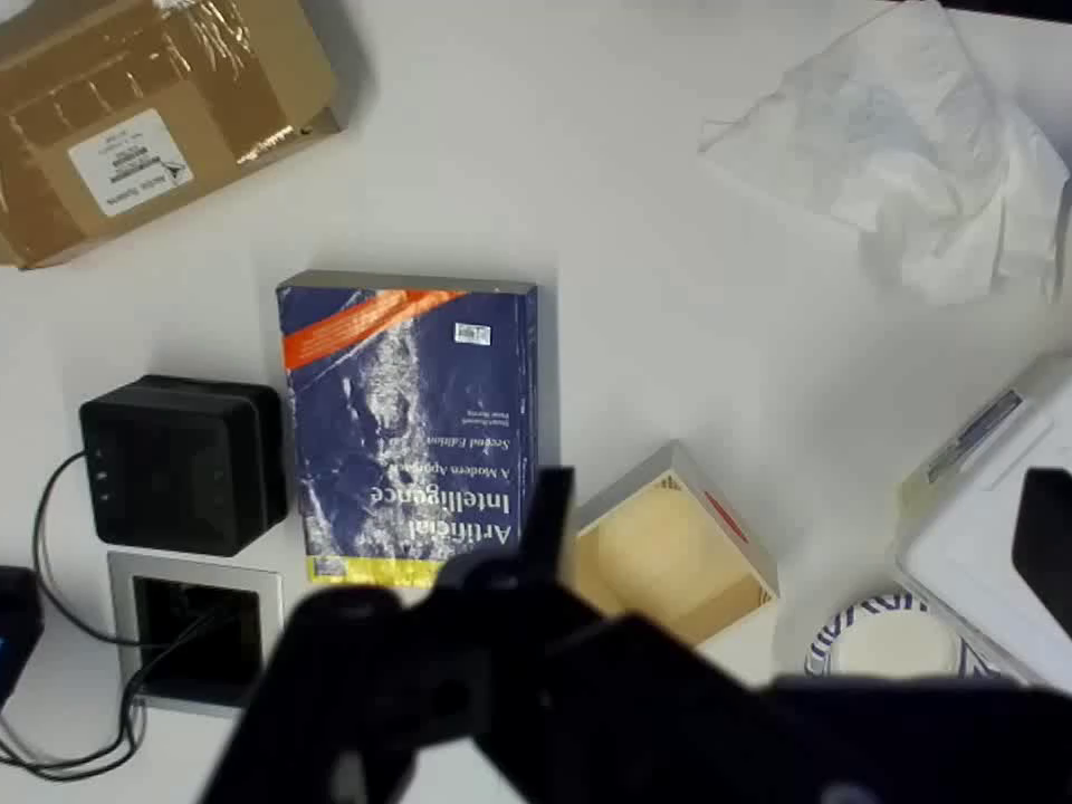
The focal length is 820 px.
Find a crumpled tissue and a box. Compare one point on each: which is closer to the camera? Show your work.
Crumpled tissue: at (902, 144), depth ≈ 55.5 cm
Box: at (664, 553), depth ≈ 68.6 cm
Compare the depths: 55.5 < 68.6
Answer: crumpled tissue
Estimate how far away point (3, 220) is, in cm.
56.5
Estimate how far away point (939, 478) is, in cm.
54.2
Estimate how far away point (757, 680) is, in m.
0.717
